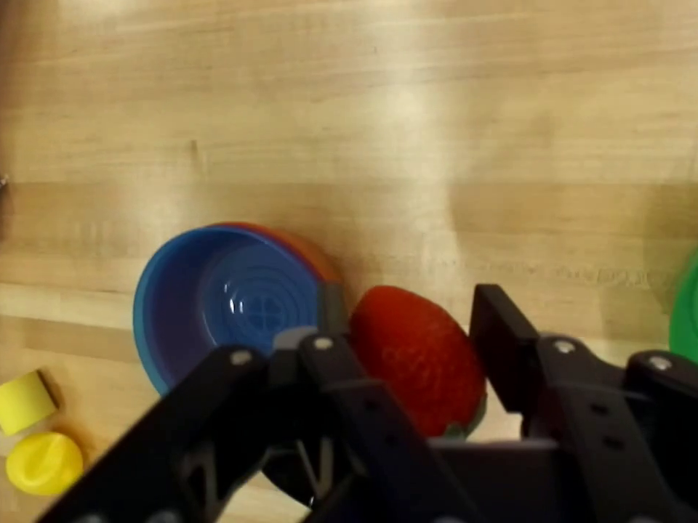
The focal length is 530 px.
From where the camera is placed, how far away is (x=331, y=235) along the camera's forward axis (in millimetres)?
308

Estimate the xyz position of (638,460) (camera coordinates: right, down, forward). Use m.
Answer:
(0.044, 0.031, 0.085)

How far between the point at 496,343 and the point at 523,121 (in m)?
0.155

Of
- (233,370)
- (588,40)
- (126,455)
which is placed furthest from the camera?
(588,40)

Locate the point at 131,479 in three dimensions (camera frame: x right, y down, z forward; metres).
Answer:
(-0.034, 0.034, 0.081)

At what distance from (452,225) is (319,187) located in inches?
3.04

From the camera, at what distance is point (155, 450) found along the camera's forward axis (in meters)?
0.087

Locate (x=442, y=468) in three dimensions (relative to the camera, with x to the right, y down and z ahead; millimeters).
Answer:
(13, 30, 78)

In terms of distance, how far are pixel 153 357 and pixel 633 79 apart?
0.912 ft

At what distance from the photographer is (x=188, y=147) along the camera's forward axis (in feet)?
1.061

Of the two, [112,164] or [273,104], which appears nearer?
[273,104]

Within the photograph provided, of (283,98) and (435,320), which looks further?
(283,98)

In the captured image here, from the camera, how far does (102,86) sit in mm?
333

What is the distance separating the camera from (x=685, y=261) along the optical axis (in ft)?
0.847

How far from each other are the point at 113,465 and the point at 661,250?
25.8cm

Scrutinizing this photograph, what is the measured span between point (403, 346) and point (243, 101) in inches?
8.22

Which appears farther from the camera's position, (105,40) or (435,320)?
(105,40)

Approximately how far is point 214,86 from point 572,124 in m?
0.195

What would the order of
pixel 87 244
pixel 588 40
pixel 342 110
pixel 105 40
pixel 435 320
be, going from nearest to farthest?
1. pixel 435 320
2. pixel 588 40
3. pixel 342 110
4. pixel 105 40
5. pixel 87 244

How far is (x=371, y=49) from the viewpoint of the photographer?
0.279 m

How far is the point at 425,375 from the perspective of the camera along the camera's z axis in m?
0.148

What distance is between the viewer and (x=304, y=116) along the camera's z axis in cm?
29.8

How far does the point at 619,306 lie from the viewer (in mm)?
271
